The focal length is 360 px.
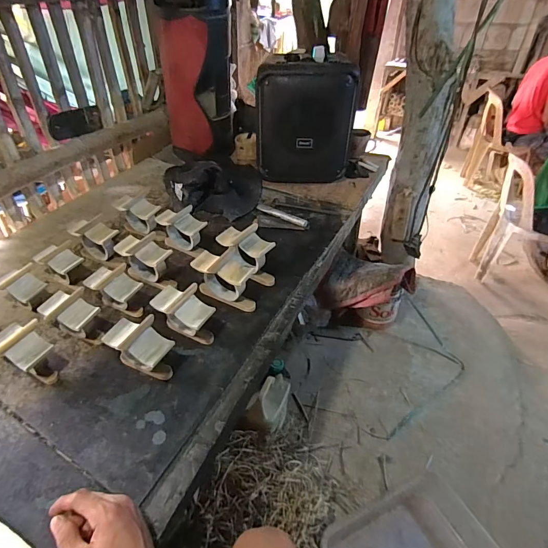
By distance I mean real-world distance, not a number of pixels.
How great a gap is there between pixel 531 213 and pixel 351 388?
1.38m

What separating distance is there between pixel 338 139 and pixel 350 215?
8.96 inches

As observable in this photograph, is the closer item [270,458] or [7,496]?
[7,496]

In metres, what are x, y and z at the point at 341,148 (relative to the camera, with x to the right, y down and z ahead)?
(0.192, -0.371, 1.057)

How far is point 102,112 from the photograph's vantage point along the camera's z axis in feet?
3.51

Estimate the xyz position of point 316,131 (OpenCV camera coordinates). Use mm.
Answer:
(119, -411, 1024)

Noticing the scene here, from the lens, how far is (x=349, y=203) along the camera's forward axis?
104.0cm

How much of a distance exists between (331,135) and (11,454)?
3.275ft

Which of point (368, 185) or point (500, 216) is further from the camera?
point (500, 216)

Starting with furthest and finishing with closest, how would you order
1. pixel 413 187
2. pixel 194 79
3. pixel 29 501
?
pixel 413 187 → pixel 194 79 → pixel 29 501

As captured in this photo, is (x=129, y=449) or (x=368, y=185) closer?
(x=129, y=449)

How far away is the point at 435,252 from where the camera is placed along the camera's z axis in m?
2.53

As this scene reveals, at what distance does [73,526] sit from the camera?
404 mm

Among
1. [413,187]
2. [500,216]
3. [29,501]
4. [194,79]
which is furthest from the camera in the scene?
[500,216]

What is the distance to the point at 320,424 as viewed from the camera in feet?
3.88

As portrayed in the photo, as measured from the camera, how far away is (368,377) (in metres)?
1.32

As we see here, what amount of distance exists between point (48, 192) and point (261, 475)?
0.95 m

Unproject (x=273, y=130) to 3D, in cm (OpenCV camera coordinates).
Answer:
(-0.4, -41.1, 100.9)

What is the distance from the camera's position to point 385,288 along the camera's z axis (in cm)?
121.1

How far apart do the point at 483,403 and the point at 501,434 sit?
102 mm

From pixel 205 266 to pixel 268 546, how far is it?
1.477 feet

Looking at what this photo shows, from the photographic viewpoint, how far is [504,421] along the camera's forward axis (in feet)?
3.89

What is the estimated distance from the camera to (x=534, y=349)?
1640mm
